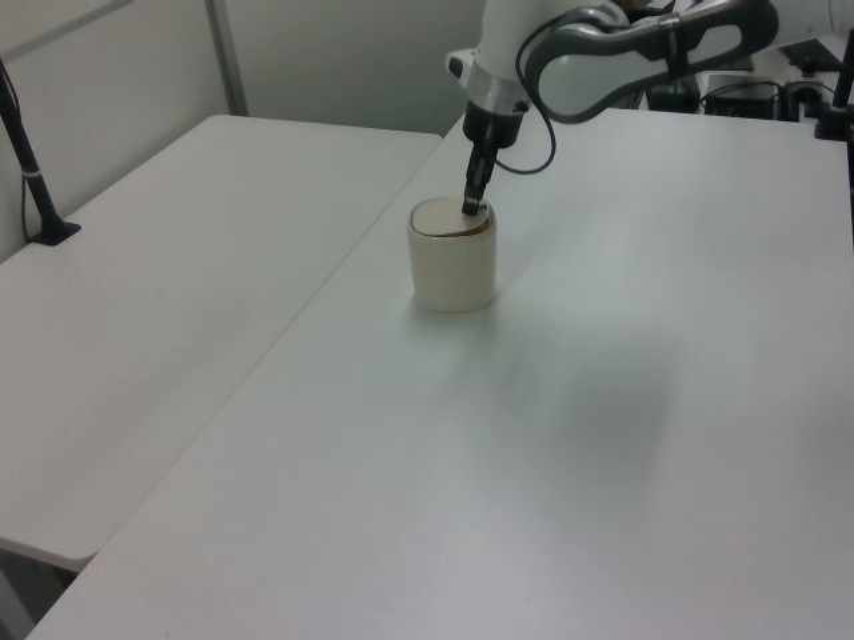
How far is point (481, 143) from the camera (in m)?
1.057
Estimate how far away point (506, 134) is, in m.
1.048
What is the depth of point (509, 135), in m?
1.052
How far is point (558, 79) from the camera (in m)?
0.871
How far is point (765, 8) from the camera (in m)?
0.801
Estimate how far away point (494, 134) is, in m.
1.045
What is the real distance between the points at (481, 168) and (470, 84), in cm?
11.0
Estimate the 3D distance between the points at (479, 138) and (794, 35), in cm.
38.3
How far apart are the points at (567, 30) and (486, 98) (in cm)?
15.1
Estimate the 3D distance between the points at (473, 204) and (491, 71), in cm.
21.7
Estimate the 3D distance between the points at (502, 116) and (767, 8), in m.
0.343
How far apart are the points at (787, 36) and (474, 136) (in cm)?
38.4
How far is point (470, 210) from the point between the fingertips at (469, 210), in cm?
1.7
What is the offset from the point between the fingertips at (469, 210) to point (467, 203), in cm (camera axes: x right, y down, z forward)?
-0.3, -0.6, -2.4
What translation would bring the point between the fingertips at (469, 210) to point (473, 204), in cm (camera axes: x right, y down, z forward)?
0.4, -0.4, -2.4
